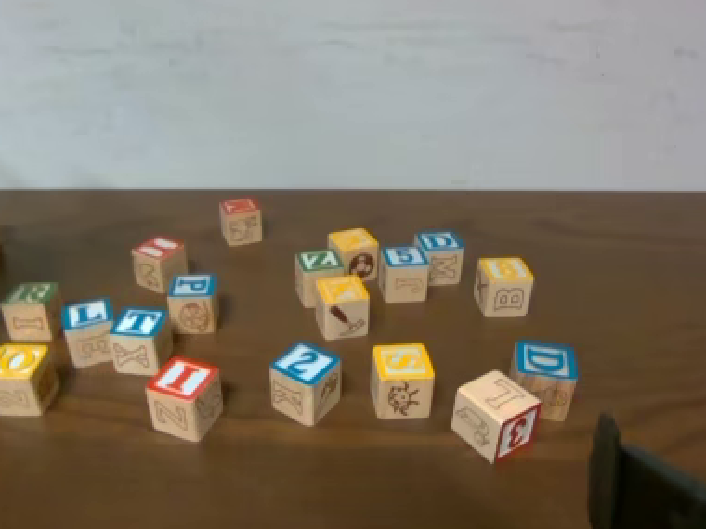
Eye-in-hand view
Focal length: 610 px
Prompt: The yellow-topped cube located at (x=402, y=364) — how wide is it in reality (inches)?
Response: Approx. 1.3 in

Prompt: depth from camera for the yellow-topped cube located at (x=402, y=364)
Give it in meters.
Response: Approx. 0.328 m

